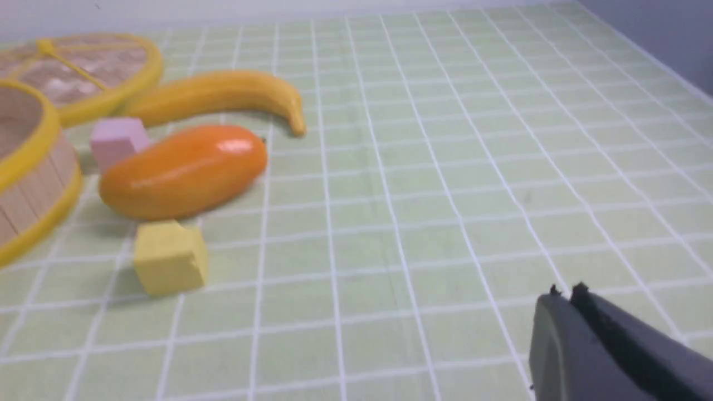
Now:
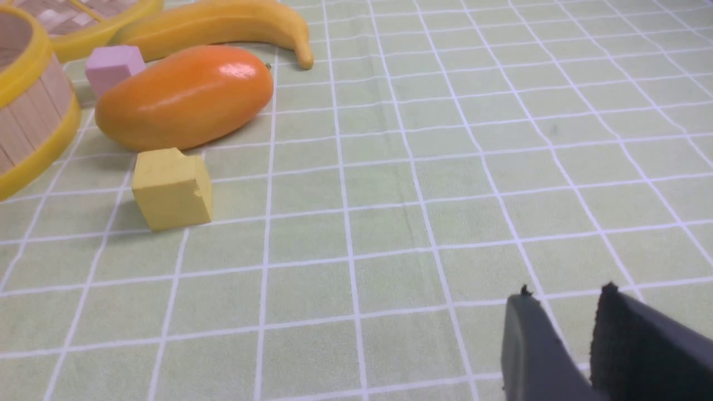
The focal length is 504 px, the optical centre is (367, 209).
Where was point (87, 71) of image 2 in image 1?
[91, 143]
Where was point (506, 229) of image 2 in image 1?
[482, 292]
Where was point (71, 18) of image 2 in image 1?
[76, 86]
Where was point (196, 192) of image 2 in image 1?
[192, 262]
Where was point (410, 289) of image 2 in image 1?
[393, 353]
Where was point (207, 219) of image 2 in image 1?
[201, 285]
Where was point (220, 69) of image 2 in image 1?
[218, 146]
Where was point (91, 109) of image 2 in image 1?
[93, 176]
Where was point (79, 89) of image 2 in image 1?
[82, 156]
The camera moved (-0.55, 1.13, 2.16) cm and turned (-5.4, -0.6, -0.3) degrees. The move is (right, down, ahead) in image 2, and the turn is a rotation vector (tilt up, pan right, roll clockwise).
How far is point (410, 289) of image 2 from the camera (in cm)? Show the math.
Match in image 1: (393, 353)
Lens distortion: small
Without the rotation = (393, 353) rotated by (5.4, 0.6, 0.3) degrees = (397, 303)
Disparity in y = 303 - 289 = 14 px
Pixels from centre = 303 - 209 = 94 px
Depth = (focal length × move down - pixels from centre × move ahead) / disparity = (504 × 1.13 - 94 × 2.16) / 14 = (569.52 - 203.04) / 14 = 366.48 / 14 = 26.2 cm
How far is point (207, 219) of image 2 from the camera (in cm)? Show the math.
Match in image 1: (201, 285)
Lens distortion: small
Without the rotation = (201, 285) rotated by (5.4, 0.6, 0.3) degrees = (208, 236)
Disparity in y = 236 - 219 = 17 px
Pixels from centre = 236 - 209 = 27 px
Depth = (focal length × move down - pixels from centre × move ahead) / disparity = (504 × 1.13 - 27 × 2.16) / 17 = (569.52 - 58.32) / 17 = 511.2 / 17 = 30.1 cm
